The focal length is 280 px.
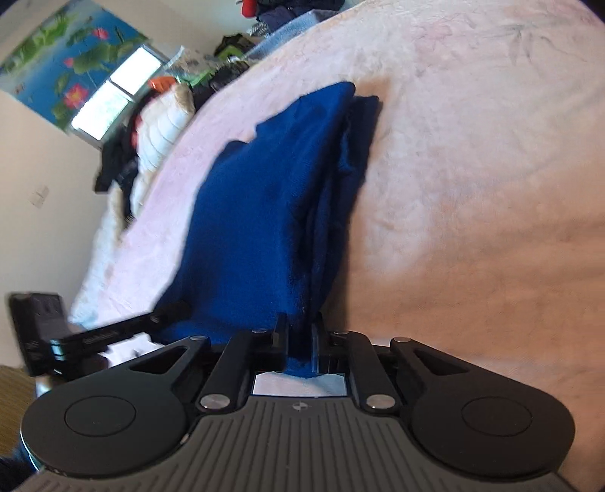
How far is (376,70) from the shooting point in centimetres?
24.9

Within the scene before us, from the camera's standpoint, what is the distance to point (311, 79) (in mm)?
352

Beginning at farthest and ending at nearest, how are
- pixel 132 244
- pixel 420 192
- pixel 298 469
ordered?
pixel 132 244
pixel 420 192
pixel 298 469

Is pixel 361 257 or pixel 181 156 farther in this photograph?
pixel 181 156

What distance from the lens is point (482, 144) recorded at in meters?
0.136

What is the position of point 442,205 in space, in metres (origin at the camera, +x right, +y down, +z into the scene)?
(0.081, -0.027, 0.143)

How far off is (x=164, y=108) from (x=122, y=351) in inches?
32.27

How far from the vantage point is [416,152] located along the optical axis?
0.171 metres

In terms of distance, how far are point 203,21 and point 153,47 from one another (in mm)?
586

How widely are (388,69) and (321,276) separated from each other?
22.9cm

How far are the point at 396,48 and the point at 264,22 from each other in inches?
61.42

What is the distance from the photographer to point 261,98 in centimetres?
45.2

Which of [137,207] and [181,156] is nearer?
[181,156]

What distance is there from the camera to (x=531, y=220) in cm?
10.2

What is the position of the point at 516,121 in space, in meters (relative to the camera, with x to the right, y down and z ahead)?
(0.136, -0.083, 0.122)

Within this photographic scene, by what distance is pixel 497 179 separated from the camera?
0.123m

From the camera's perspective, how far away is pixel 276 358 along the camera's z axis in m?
0.087

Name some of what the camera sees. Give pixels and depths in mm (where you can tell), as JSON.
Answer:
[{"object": "window", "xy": [113, 98]}, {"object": "pink blanket", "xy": [472, 189], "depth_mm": 132}]
